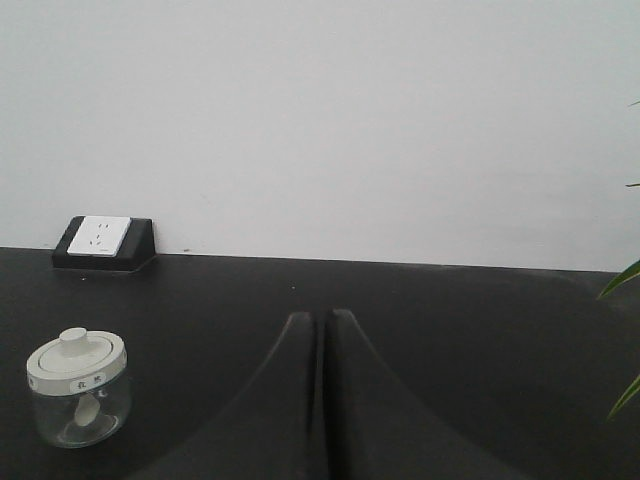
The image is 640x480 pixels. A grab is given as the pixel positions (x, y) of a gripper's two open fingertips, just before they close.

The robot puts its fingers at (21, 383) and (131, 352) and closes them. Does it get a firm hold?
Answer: Yes

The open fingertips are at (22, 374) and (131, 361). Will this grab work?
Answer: Yes

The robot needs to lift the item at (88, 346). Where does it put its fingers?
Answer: [[20, 380], [131, 353]]

